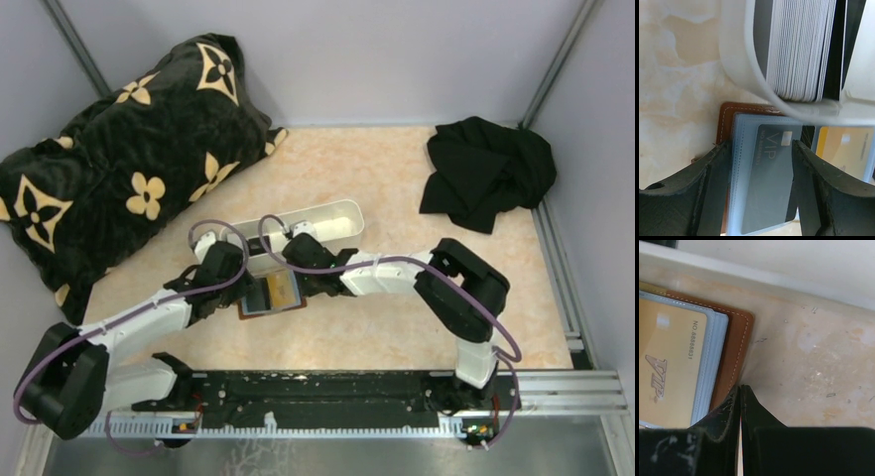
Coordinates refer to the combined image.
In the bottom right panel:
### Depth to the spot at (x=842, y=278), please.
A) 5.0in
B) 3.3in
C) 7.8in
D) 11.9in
A

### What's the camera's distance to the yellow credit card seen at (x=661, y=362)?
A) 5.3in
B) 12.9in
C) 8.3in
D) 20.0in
A

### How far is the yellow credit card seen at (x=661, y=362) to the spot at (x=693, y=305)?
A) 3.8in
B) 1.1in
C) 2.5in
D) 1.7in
D

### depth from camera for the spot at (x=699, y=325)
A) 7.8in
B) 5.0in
B

